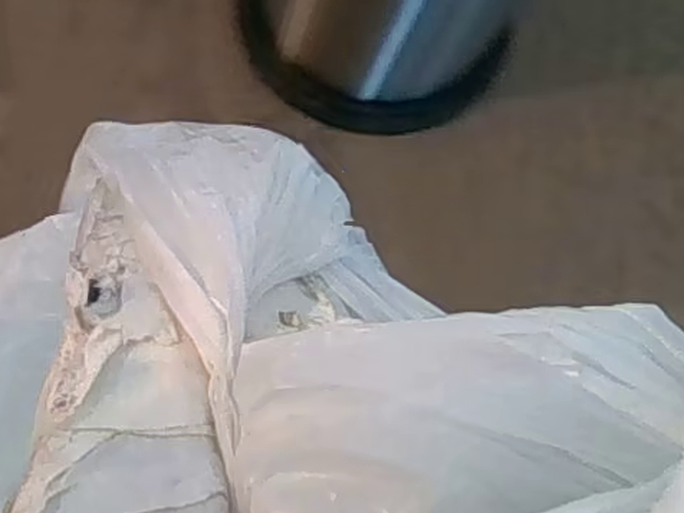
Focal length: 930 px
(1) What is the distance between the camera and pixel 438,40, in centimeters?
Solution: Looks like 67.0 cm.
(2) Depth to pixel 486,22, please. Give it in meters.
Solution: I'd say 0.668 m.
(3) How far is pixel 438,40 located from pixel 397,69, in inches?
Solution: Estimated: 1.9 in.
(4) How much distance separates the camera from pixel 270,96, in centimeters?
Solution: Estimated at 76.9 cm.
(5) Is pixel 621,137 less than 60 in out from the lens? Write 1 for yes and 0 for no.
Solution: 1
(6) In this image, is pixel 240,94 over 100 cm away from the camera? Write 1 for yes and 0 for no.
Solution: 0
